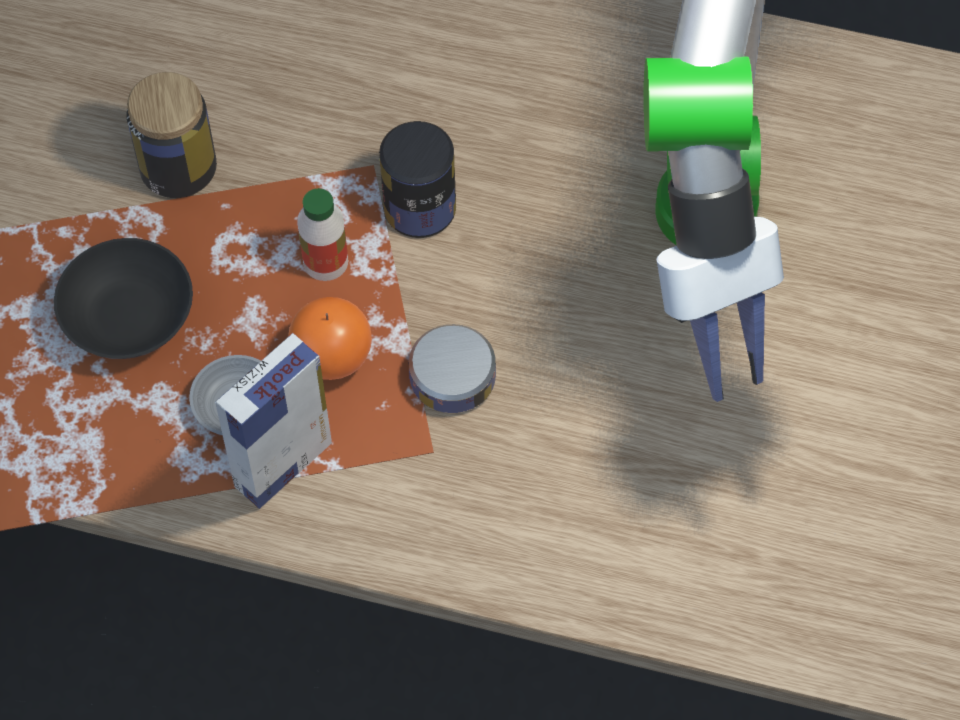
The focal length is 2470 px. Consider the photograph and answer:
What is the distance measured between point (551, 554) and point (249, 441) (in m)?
0.314

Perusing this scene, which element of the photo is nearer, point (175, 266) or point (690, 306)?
point (690, 306)

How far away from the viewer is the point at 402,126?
2448 mm

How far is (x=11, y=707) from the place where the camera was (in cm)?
327.2

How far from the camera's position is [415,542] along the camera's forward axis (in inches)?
92.60

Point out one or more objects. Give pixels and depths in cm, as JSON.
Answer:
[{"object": "bottle", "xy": [322, 236], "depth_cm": 241.8}, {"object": "bowl", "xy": [123, 298], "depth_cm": 247.8}]

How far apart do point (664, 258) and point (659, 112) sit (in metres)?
0.147

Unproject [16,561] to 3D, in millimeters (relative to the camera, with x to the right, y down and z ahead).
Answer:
(-633, 275, 3373)

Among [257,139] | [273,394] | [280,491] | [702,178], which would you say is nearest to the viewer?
[702,178]

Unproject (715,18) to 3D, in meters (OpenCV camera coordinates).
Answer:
(0.197, -0.286, 2.067)

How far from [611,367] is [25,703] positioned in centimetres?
119.7

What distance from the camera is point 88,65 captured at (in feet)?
8.602

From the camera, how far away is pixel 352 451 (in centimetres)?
239.8

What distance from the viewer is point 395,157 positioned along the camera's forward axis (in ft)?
7.974

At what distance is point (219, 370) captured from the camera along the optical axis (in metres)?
2.428

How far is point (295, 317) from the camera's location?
240.4 centimetres

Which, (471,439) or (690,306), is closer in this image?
(690,306)

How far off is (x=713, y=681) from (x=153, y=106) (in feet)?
2.579
